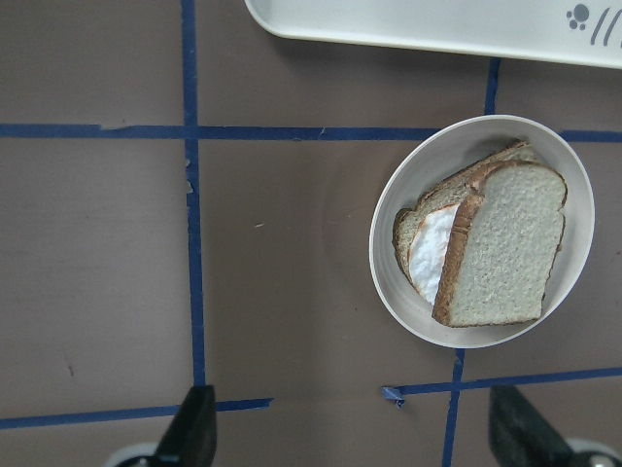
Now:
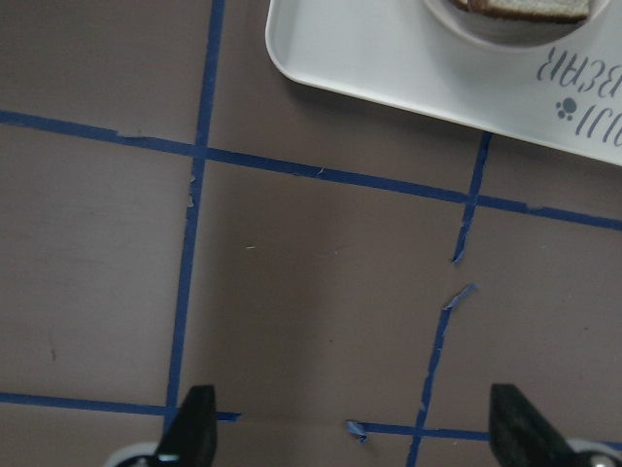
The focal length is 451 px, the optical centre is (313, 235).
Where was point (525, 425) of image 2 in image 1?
on the gripper
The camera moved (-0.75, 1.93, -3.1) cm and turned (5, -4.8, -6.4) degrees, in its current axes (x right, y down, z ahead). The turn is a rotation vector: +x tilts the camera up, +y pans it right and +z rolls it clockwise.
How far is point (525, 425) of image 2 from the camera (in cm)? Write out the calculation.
Match in image 1: it moves with the camera, so can't triangulate
Estimated depth ≈ 12.0 cm
